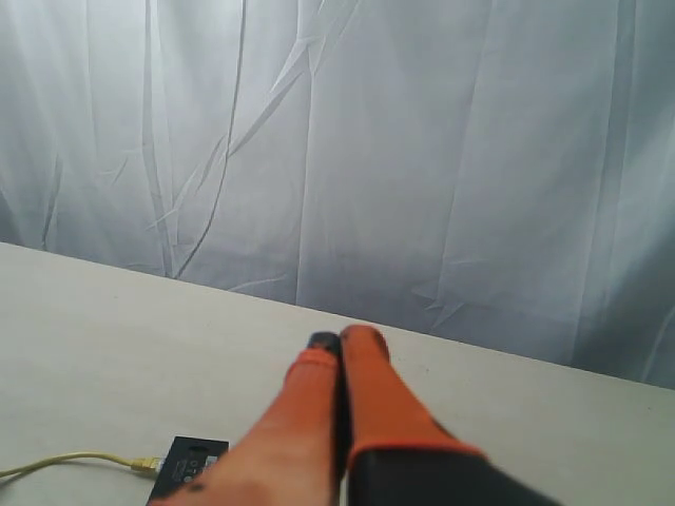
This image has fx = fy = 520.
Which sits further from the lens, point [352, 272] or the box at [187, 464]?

Of the box at [187, 464] and point [352, 272], the one sitting further away is point [352, 272].

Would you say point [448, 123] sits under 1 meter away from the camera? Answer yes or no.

Yes

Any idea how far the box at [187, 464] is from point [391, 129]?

The distance from the box at [187, 464] to point [391, 129] is 0.571 meters.

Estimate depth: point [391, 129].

From where the picture was taken, point [391, 129] is about 0.843 meters away.

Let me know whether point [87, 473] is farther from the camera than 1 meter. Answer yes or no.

No

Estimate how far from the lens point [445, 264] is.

Point [445, 264] appears at a camera distance of 0.895 meters.

